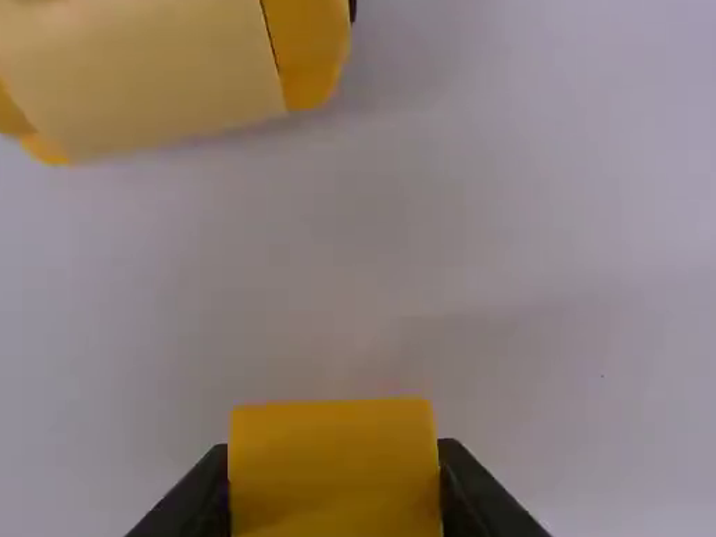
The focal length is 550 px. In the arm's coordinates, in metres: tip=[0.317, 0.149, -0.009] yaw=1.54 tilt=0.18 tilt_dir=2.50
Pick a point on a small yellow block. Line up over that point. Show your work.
Small yellow block: pixel (333, 476)
Spot straight below the gripper: (338, 472)
Gap right in the image ~ -0.001 m
Gap up in the image ~ 0.008 m
Image right, in the arm's axes = (cos(yaw), sin(yaw)) = (cos(1.54), sin(1.54)) = (0.031, 1.000)
Image up, in the arm's axes = (-sin(yaw), cos(yaw)) = (-1.000, 0.031)
Move = gap right * image right + gap up * image up = -0.001 * (0.031, 1.000) + 0.008 * (-1.000, 0.031) = (-0.008, -0.001) m
Goal = tip + move = (0.317, 0.149) + (-0.008, -0.001) = (0.309, 0.148) m
Length of the move = sqrt((-0.008)**2 + (-0.001)**2) = 0.008 m
Already lined up (within 0.02 m)? 0.008 < 0.02, so yes
